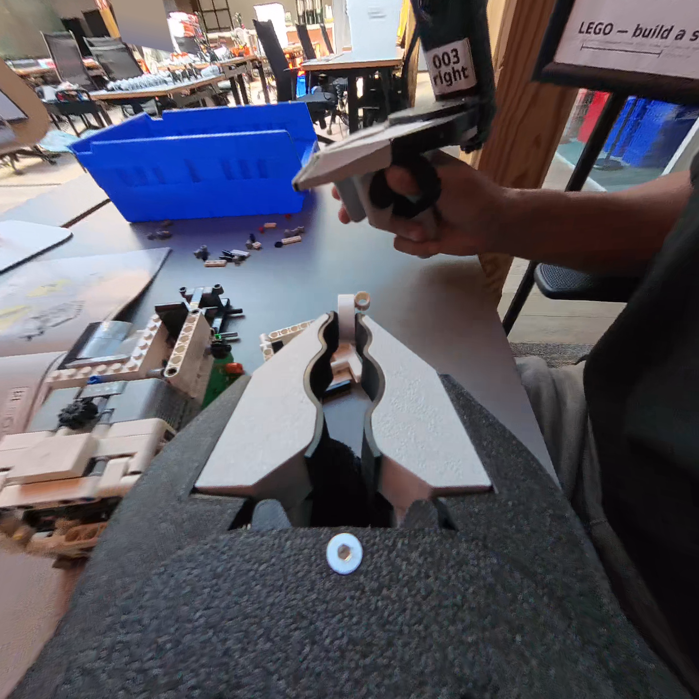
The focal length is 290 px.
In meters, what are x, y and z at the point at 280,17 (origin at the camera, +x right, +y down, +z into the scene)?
(-1.146, -5.486, 4.848)

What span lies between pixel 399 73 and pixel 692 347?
145.74 inches

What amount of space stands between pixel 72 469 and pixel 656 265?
1.228ft

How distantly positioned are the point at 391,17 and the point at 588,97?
2186 mm

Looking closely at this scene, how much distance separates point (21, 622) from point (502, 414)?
0.912 feet

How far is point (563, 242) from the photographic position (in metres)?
0.275

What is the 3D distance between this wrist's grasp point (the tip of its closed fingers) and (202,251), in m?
0.295

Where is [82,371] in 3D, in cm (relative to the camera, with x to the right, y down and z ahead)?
(-14.5, 1.2, 15.9)

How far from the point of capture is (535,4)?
0.502 metres

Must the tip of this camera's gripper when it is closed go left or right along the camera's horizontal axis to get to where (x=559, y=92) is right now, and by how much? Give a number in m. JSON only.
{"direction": "right", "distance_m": 0.413}

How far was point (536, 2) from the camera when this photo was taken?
0.500m

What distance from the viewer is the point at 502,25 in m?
0.532

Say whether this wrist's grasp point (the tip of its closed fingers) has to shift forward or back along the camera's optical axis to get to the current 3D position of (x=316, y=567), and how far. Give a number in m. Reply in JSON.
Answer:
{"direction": "back", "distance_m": 0.105}

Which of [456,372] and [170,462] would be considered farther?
[456,372]

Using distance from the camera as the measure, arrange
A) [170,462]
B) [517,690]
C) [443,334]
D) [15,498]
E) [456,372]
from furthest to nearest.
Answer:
[443,334] → [456,372] → [15,498] → [170,462] → [517,690]

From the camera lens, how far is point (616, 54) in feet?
1.327

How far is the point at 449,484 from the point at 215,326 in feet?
0.814

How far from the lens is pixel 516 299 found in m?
0.726

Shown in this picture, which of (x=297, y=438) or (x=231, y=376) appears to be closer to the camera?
(x=297, y=438)

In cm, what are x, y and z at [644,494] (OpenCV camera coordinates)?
(22.2, 10.9, 22.0)

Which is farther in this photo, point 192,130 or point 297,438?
point 192,130

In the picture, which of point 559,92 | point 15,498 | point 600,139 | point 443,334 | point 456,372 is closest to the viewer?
point 15,498

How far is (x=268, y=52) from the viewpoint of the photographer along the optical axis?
2.409m

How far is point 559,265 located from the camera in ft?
0.992

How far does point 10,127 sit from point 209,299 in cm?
33.2

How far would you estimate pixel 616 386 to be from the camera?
25.4 centimetres

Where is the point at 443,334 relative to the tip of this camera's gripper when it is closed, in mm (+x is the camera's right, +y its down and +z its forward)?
(80, 1, 99)
